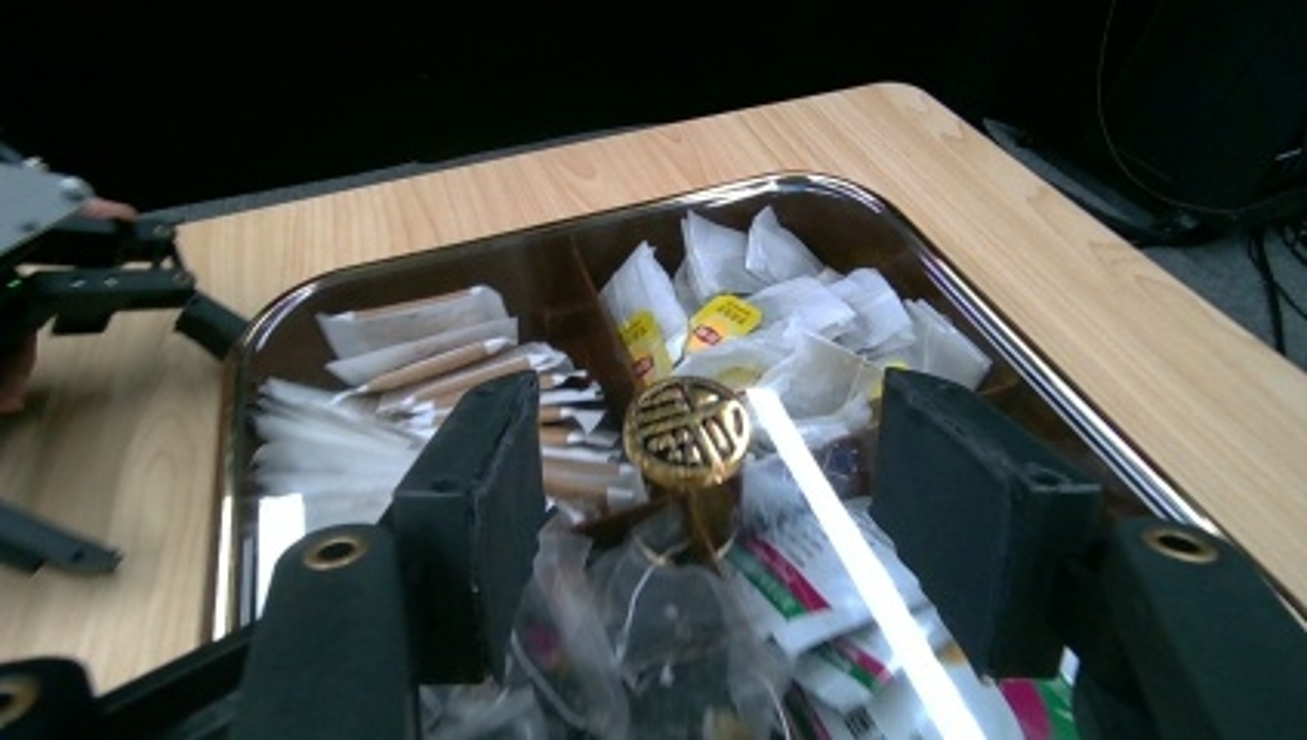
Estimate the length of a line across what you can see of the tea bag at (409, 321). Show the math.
True size ~ 6.6 cm
Opposite edges: (325, 338), (503, 304)
Size in pixels = sqrt((503 - 325)**2 + (338 - 304)**2) = 181 px
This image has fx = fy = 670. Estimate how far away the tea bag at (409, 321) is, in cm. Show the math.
Distance from the camera = focal length * true size / size in pixels = 670 * 6.6 / 181 = 24.4 cm
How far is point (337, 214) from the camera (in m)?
0.376
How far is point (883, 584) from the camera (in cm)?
18.4
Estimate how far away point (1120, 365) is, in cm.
29.8
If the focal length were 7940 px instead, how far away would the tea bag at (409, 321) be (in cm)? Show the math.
Distance from the camera = focal length * true size / size in pixels = 7940 * 6.6 / 181 = 289.5 cm
